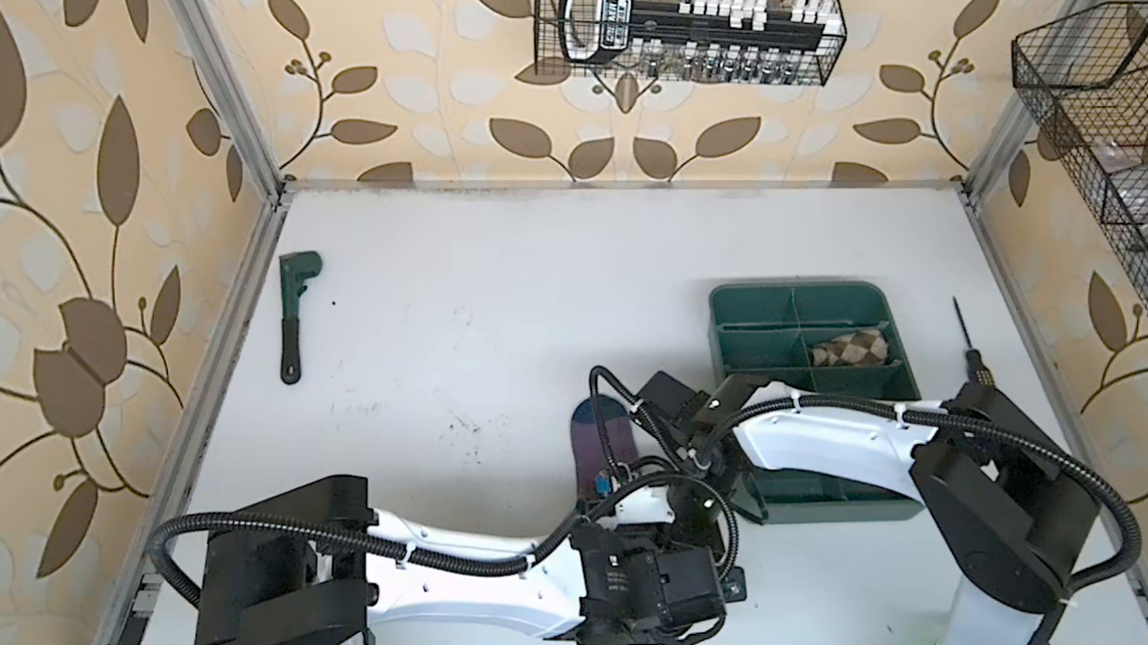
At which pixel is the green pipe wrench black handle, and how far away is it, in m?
(293, 265), 1.104 m
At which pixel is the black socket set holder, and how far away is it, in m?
(599, 20), 0.851 m
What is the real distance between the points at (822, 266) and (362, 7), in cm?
76.4
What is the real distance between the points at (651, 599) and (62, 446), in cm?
63.8
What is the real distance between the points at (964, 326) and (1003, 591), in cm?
62.9
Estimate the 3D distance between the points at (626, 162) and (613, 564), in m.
0.77
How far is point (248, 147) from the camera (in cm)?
118.4
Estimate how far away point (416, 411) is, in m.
0.97
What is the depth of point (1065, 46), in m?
0.86
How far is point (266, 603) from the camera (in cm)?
44.9
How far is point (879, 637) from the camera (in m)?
0.80
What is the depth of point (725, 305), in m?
1.01
